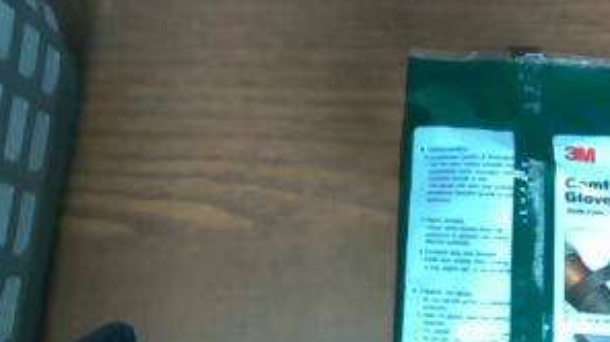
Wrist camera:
- Please verify whether the lens is less than 20 centimetres from point <411, 235>. True or false?
- False
- Under 70 centimetres from the camera, point <503, 254>? True or false?
- True
- From the camera, how far is point <297, 320>? A rough figure will do. Write numbers in words.
- Thirty-three centimetres
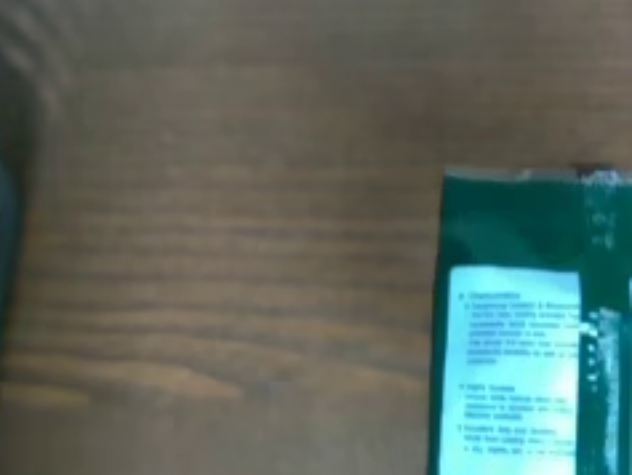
- Please verify whether the lens is less than 15 centimetres from point <476, 222>. True or false?
- False
- Under 20 centimetres from the camera, point <449, 137>? True or false?
- False
- From the camera, how far is point <153, 214>? A rough figure will do. Write numbers in words.
- Thirty-seven centimetres
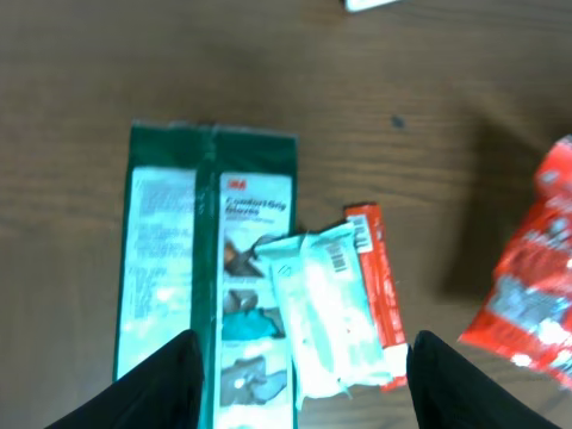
- Please verify whether the lens is less than 51 centimetres from point <76, 19>. True or false?
- True
- Under 20 centimetres from the camera, point <216, 79>? True or false?
- False
- From the camera, how far is point <354, 340>? A rough figure will do. Write numbers in words.
- Thirty centimetres
